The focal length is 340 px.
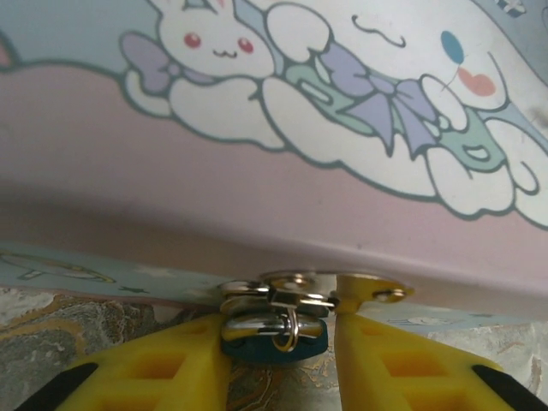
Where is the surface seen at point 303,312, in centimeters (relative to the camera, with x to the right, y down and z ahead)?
(0.6, 2.4, 7.5)

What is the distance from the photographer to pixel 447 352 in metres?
0.07

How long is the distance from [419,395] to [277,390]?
5.3 cm

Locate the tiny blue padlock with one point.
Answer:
(271,348)

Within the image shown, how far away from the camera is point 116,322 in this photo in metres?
0.09

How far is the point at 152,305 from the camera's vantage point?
3.68 inches

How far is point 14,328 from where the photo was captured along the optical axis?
3.17 inches

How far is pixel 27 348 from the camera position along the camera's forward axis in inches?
3.15

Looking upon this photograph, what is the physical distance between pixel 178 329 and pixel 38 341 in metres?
0.04

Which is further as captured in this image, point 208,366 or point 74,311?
point 74,311

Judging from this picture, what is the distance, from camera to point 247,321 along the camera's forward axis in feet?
0.23

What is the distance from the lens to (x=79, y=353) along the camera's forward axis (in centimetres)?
8.3

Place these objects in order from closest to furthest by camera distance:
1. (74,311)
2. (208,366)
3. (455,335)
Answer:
(208,366) → (74,311) → (455,335)

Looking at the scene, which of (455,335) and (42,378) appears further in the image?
(455,335)

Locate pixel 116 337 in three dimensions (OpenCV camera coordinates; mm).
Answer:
(-43, 35, 88)

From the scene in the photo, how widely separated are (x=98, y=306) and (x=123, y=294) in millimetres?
13

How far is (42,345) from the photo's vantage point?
3.20 inches
